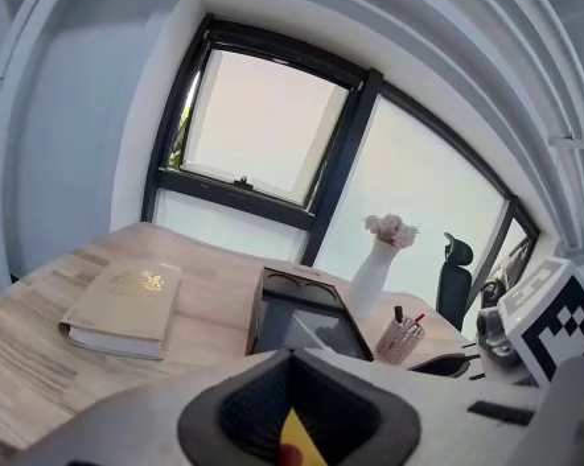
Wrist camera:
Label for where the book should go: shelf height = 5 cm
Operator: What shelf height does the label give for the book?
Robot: The label gives a shelf height of 5 cm for the book.
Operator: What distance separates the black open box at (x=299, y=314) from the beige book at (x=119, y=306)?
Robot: approx. 12.3 inches
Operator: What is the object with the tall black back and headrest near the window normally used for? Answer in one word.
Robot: Sitting
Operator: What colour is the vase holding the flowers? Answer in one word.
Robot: White
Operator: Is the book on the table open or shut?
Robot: It is shut.
